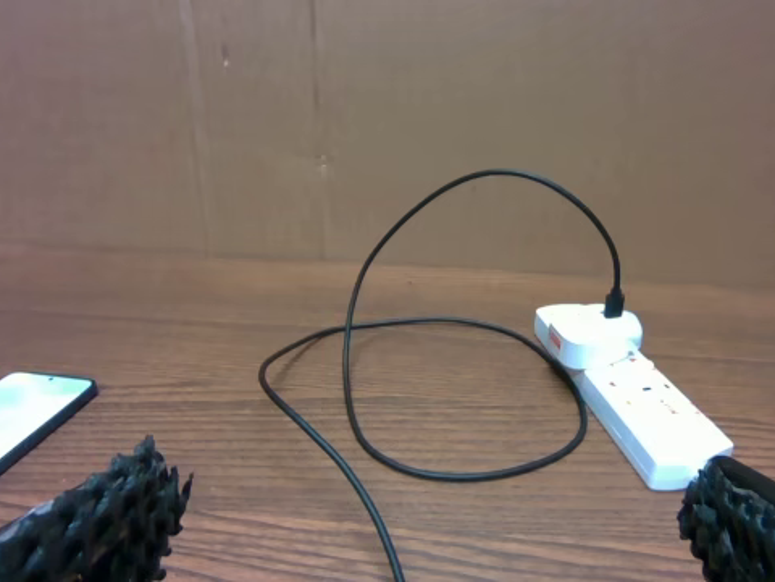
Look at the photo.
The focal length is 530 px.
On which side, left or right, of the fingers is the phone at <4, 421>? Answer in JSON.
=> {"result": "left"}
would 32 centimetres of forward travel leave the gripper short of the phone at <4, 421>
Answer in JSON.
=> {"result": false}
